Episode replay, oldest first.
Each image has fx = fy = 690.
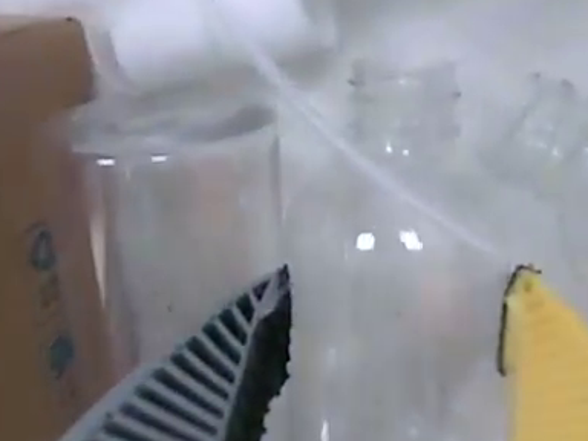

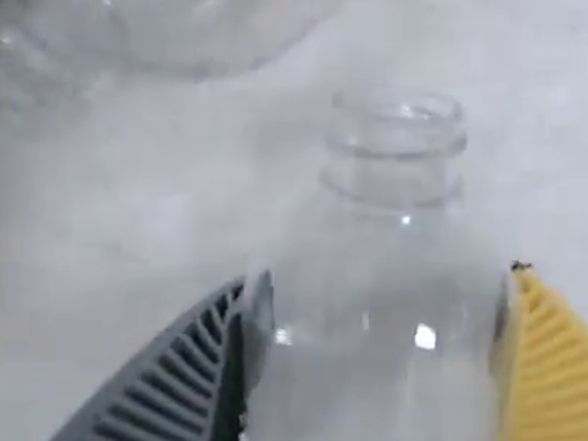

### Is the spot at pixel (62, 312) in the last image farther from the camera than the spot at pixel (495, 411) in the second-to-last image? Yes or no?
No.

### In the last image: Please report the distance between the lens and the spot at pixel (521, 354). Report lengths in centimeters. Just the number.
11

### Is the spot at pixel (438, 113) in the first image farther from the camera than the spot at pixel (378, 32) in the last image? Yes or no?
Yes.

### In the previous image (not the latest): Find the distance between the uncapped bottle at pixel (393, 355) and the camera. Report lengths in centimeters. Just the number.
17

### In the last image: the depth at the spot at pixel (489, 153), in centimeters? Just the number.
12

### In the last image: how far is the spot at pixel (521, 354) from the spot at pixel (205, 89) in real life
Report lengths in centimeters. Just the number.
7

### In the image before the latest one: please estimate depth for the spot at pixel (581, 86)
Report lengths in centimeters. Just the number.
14

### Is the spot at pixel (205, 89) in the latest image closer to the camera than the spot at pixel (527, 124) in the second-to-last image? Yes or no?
Yes.

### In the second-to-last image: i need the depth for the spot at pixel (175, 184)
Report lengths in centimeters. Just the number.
17

